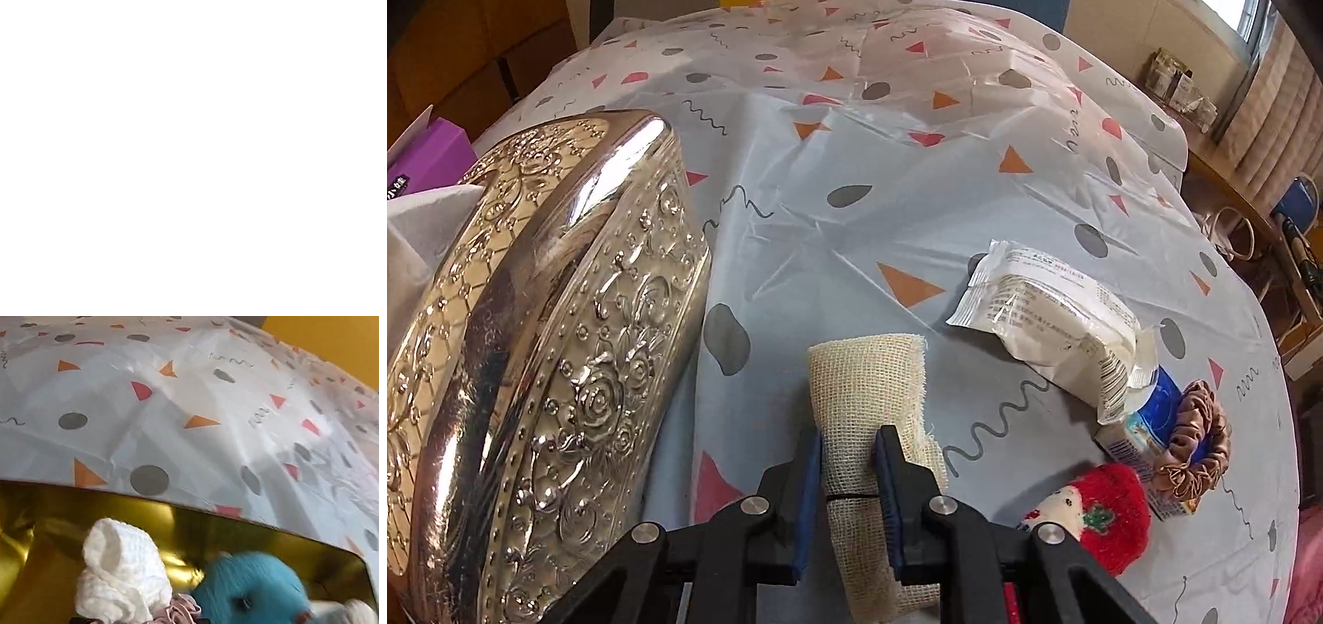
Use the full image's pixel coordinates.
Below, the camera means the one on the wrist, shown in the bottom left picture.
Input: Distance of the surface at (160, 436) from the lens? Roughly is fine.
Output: About 28 centimetres.
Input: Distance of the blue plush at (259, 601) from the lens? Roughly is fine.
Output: About 13 centimetres.
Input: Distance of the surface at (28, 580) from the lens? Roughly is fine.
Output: About 15 centimetres.
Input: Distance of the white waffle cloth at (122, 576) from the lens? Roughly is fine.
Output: About 10 centimetres.
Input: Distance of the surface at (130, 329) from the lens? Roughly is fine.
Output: About 43 centimetres.
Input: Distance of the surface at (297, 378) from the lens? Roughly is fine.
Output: About 54 centimetres.
